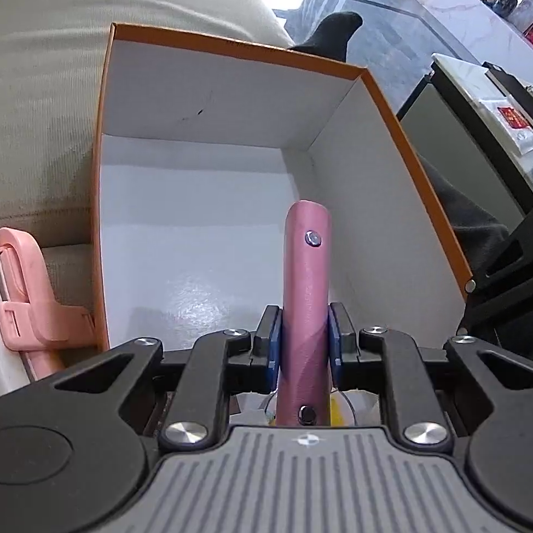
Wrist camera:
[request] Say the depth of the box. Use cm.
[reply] 34.6 centimetres
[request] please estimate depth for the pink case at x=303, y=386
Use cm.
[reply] 11.9 centimetres
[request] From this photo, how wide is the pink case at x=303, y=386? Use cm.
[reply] 1.5 centimetres
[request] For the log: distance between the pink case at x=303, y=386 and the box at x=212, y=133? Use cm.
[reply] 27.3 centimetres
